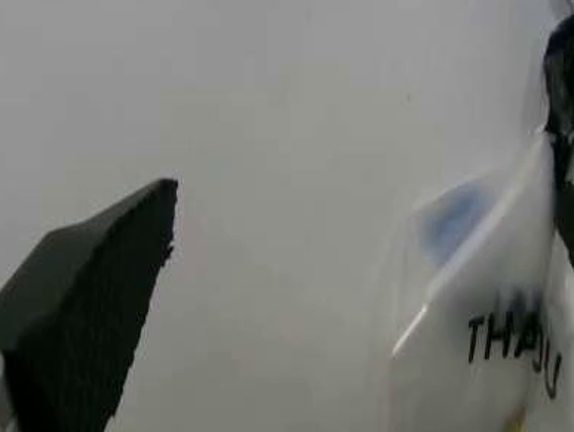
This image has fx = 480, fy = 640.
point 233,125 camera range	34.9cm.
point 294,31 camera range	34.7cm.
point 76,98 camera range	33.4cm.
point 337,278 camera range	37.3cm.
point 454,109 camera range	37.0cm.
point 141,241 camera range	11.1cm.
